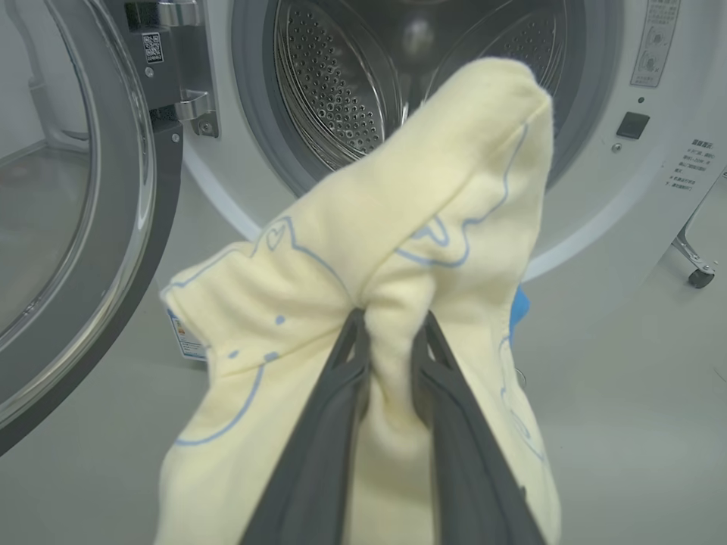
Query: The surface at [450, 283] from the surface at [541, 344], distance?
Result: 42.0 centimeters
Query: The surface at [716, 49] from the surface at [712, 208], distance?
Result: 152.4 centimeters
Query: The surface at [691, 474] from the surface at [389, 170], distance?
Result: 73.4 centimeters
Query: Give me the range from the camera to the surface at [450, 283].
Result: 10.3 centimeters
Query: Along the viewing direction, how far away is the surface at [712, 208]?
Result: 131.1 centimeters
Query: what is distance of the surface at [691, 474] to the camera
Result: 52.5 centimeters
